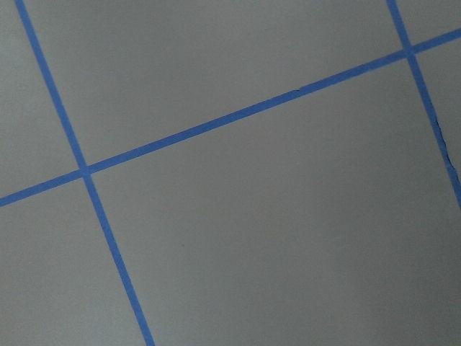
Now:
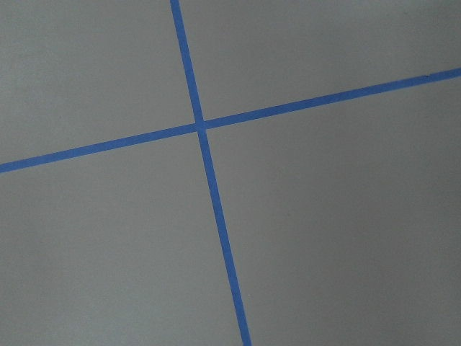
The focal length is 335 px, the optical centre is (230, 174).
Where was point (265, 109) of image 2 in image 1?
[147, 148]
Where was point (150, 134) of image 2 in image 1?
[36, 186]
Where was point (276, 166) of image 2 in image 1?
[165, 202]
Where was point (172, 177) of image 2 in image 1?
[63, 226]
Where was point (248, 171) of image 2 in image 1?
[138, 211]
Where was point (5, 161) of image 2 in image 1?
out of view
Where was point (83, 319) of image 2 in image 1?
out of view
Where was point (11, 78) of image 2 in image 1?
out of view
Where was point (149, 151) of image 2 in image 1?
[37, 203]
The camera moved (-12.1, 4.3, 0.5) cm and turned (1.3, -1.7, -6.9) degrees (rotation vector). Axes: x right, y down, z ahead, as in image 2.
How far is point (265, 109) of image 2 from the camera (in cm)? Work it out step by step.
Same point in image 1: (147, 148)
Lens distortion: small
With the camera's turn undone = (147, 148) rotated by (-1.3, 1.7, 6.9) degrees = (161, 147)
Parallax in x = 161 − 265 = -104 px
Pixels from centre = 161 − 230 = -69 px
Depth = (focal length × move right − pixels from centre × move ahead) ÷ parallax = (335 × (-12.1) − (-69) × 0.5) ÷ (-104) = (-4053.5 − (-34.5)) ÷ (-104) = -4019 ÷ (-104) = 38.6 cm
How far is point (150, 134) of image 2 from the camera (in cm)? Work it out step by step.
Same point in image 1: (36, 186)
Lens distortion: small
With the camera's turn undone = (36, 186) rotated by (-1.3, 1.7, 6.9) degrees = (48, 171)
Parallax in x = 48 − 150 = -102 px
Pixels from centre = 48 − 230 = -182 px
Depth = (focal length × move right − pixels from centre × move ahead) ÷ parallax = (335 × (-12.1) − (-182) × 0.5) ÷ (-102) = (-4053.5 − (-91)) ÷ (-102) = -3962.5 ÷ (-102) = 38.8 cm
